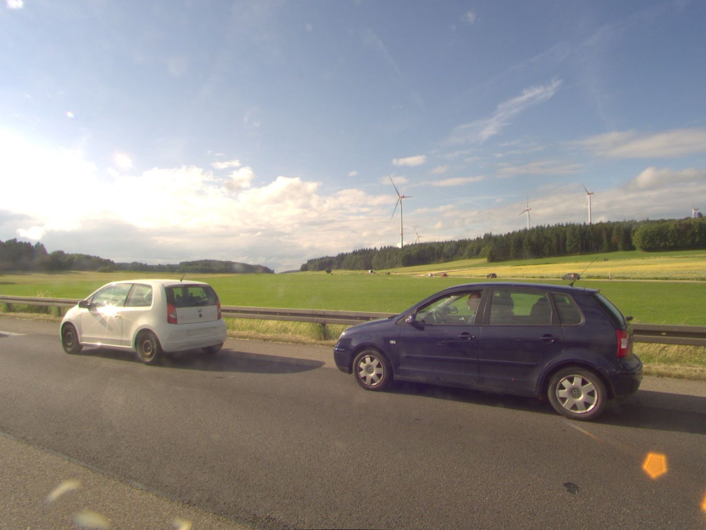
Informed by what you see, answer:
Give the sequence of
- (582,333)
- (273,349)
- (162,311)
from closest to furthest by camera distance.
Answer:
(582,333)
(162,311)
(273,349)

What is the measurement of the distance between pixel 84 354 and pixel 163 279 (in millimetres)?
2248

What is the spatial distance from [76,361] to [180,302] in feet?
7.12

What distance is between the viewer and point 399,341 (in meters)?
5.60

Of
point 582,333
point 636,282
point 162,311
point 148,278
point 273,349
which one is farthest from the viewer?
point 636,282

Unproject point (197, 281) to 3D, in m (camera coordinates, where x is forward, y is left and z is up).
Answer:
(8.38, 3.06, -0.31)

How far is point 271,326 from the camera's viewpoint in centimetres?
1479

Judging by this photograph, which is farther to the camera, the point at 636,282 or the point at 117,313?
the point at 636,282

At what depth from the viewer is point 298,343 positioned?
1007 cm

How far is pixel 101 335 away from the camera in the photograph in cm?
803

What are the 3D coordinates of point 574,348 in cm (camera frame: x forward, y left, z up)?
(467, -235, -86)

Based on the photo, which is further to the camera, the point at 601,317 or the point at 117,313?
the point at 117,313

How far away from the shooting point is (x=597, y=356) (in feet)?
15.0

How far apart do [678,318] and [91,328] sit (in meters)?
32.9

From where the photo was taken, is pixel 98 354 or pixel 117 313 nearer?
pixel 117 313

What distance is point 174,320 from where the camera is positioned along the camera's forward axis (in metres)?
7.47

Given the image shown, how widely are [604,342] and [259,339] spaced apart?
311 inches

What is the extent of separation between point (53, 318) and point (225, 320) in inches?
420

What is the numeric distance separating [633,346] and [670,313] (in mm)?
33264

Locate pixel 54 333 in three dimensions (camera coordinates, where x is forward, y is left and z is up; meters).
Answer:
(11.54, 8.18, -1.80)

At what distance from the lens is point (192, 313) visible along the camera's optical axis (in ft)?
25.4

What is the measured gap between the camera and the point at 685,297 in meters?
46.0

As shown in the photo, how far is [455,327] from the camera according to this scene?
21.7ft
